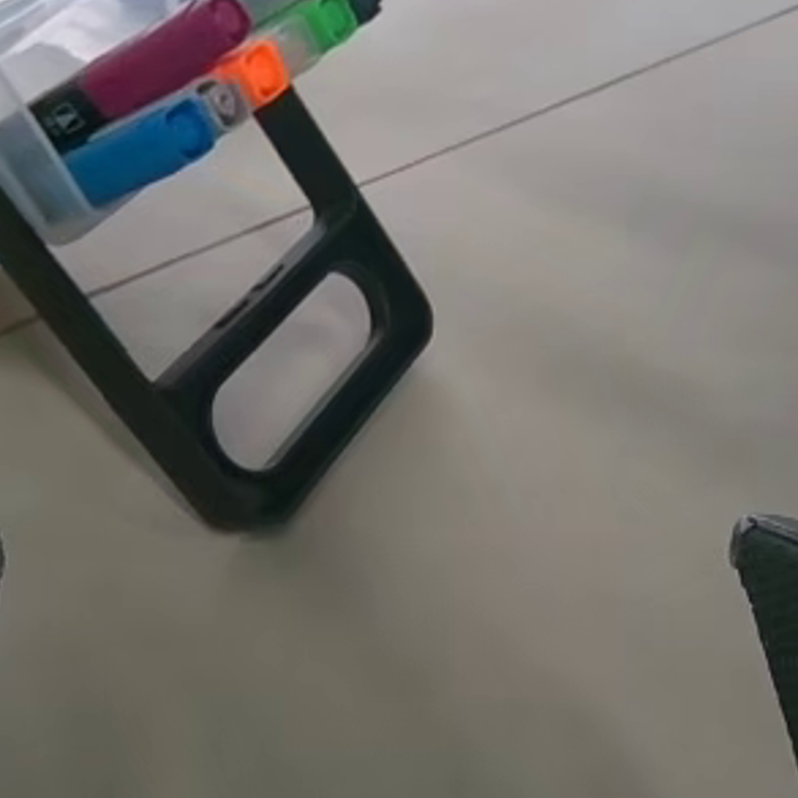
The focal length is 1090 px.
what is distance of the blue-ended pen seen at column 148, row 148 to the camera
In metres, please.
0.177 metres
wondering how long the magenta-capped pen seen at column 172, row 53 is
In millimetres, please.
39 millimetres
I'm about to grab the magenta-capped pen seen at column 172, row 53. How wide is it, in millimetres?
11 millimetres
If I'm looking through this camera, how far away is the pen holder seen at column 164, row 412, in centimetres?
19.8 centimetres
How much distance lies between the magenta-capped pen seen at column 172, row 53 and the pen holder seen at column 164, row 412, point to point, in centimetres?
6.1 centimetres
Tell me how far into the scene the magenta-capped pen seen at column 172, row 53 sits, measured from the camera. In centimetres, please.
17.6 centimetres
